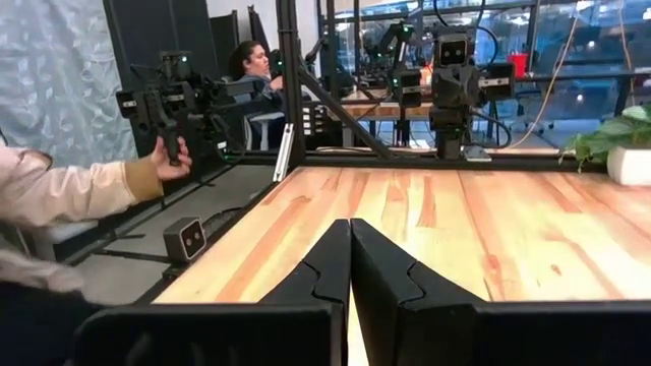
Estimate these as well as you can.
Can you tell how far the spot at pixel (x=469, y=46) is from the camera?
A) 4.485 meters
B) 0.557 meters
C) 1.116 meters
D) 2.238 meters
B)
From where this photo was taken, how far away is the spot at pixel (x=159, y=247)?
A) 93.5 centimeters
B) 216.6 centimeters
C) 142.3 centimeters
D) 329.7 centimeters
B)
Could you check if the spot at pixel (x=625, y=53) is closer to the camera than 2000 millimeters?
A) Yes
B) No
B)
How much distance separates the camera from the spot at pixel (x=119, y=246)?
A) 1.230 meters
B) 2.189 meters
B)
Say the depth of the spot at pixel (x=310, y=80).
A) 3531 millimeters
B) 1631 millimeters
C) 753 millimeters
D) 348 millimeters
C)
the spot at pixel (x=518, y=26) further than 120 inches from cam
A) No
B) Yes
B)
